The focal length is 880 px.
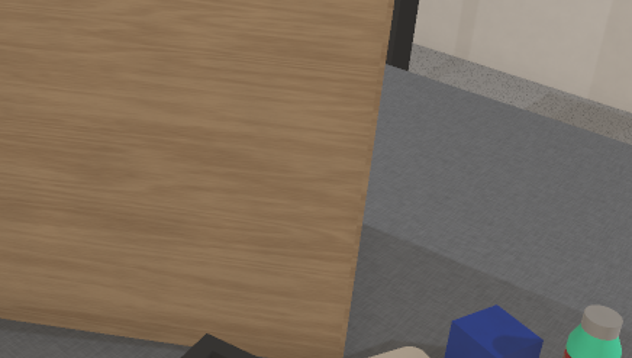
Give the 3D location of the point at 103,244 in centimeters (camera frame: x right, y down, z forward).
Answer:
(-18.9, 5.9, 77.7)

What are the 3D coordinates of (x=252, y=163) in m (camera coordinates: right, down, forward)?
(-0.052, -0.013, 0.729)

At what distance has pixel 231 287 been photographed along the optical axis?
791mm

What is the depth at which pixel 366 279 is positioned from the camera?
37.58 inches

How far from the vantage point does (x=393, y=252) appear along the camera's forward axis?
1.005m

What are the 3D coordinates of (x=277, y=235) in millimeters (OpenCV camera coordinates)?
(-33, 48, 761)

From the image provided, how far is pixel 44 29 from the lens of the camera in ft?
2.234

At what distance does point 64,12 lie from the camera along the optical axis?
0.673 metres

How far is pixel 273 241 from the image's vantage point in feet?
2.508

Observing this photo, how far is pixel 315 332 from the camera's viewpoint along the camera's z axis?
2.652 feet

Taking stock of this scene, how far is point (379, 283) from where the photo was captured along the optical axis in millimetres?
951

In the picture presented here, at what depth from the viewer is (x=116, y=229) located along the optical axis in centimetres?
76.9
